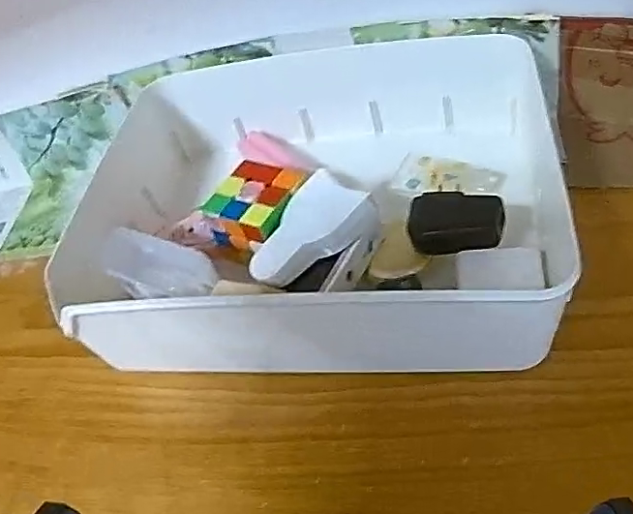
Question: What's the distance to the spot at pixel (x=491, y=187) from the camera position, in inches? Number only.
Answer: 16.3

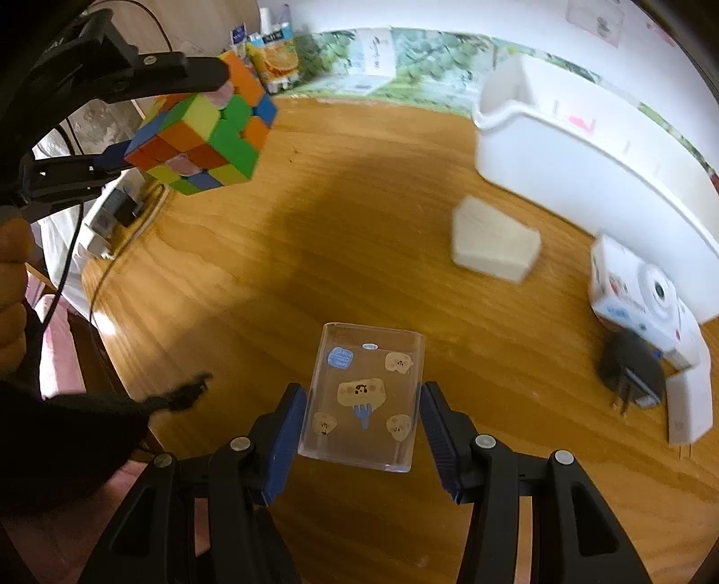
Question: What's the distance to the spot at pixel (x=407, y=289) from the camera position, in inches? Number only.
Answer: 6.8

